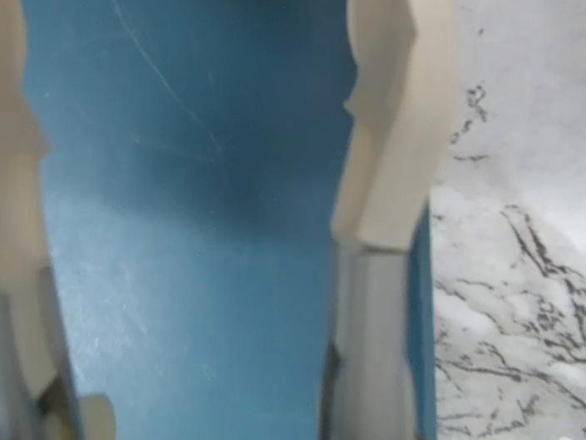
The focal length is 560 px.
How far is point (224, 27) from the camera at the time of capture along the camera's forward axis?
0.113 meters

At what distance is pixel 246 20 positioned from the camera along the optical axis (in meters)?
0.113

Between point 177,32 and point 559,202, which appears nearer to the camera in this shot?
point 177,32

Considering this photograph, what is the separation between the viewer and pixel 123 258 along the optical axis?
0.130 meters

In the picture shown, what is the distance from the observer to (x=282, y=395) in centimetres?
15.1

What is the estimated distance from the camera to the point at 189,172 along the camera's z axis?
0.408 feet

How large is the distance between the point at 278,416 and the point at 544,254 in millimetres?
75

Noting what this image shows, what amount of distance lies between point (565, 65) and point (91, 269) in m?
0.117

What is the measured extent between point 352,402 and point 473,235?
0.087 m

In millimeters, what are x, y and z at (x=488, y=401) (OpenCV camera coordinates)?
(48, 41, 166)

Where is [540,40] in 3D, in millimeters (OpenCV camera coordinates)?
(55, -39, 130)

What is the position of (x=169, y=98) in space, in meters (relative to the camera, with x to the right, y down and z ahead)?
(-0.027, -0.025, 0.117)

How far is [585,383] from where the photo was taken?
6.59 inches

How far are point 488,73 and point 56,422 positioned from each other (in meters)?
0.110

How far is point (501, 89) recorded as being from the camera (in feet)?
0.438

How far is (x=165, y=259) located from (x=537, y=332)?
0.095 m

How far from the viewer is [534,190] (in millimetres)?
144

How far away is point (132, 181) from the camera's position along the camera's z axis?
123 millimetres

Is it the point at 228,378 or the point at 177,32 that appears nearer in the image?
the point at 177,32
